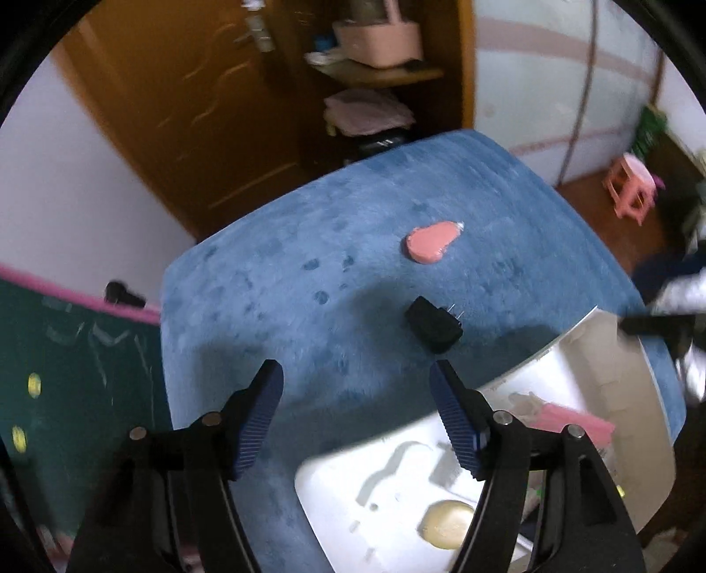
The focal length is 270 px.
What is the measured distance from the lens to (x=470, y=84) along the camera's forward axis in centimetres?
52.6

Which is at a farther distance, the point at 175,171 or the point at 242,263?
the point at 175,171

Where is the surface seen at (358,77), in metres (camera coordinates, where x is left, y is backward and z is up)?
(-0.014, -0.572, 0.600)

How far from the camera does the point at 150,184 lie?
955 mm

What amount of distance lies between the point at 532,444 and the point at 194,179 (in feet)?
4.762

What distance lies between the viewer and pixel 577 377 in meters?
0.210

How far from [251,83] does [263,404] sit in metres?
1.239

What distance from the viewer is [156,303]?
2.842ft

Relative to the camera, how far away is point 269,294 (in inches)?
13.25

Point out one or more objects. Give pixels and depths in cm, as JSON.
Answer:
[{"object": "blue tablecloth", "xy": [274, 309], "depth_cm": 32.6}, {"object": "black plug adapter", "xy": [435, 325], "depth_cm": 25.5}]

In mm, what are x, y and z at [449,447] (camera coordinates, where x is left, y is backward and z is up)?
(-91, -217, -145)

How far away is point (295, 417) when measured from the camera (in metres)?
0.261

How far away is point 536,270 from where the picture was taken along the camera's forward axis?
0.276 m

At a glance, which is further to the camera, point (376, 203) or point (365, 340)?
point (376, 203)

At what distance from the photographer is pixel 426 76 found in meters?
0.548

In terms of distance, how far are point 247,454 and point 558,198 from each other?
47.2cm

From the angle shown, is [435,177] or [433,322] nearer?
[433,322]

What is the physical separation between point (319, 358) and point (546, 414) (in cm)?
24.3
